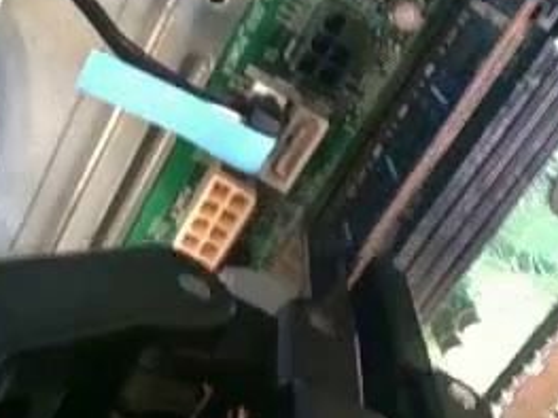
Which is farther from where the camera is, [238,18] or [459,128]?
[238,18]

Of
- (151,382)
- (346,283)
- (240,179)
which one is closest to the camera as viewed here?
(151,382)

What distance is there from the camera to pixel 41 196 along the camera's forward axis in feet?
0.64

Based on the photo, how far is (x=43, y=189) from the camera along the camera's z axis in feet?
0.64

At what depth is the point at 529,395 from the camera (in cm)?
20.1

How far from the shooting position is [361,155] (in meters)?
0.17

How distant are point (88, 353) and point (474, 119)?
101mm

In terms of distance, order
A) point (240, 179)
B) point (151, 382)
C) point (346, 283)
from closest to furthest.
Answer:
point (151, 382), point (346, 283), point (240, 179)

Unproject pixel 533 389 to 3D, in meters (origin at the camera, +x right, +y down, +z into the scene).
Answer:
(0.063, 0.044, 0.200)

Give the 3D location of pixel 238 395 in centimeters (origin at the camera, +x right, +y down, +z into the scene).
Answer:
(-0.5, 2.5, 11.0)

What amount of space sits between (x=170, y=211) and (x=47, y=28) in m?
0.04

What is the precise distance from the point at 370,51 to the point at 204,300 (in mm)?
75

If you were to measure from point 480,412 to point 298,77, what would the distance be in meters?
0.08

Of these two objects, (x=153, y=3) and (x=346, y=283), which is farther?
(x=153, y=3)

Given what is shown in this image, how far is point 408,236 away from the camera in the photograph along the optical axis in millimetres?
176

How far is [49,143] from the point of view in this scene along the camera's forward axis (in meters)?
0.19

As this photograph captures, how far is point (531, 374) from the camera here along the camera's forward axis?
0.651ft

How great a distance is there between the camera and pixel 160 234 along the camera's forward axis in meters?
0.18

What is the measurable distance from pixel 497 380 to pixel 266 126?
91 mm

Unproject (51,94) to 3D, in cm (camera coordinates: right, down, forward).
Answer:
(-4.9, -2.4, 18.7)

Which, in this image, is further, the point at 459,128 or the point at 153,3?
the point at 153,3

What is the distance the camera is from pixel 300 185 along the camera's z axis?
17.4 centimetres

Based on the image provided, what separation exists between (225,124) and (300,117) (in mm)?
19
